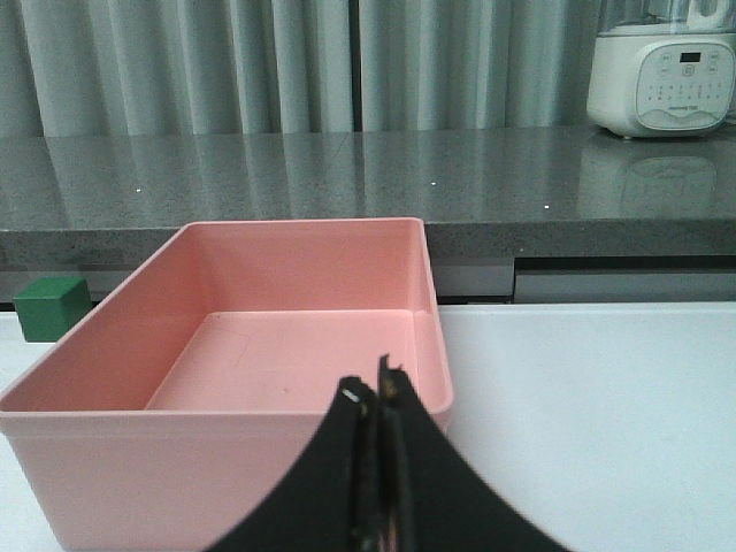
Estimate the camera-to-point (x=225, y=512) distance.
Maybe 12.4 inches.
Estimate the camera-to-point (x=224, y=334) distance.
Maybe 22.1 inches.
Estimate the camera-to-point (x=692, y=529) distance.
Maybe 13.1 inches.
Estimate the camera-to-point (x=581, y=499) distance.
Maybe 14.1 inches.
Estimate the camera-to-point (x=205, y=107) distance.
Maybe 46.0 inches.
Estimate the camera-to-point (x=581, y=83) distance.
Maybe 44.6 inches.
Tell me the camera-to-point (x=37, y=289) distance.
It's 22.3 inches away.
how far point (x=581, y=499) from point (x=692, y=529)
Roughly 2.4 inches in a straight line.
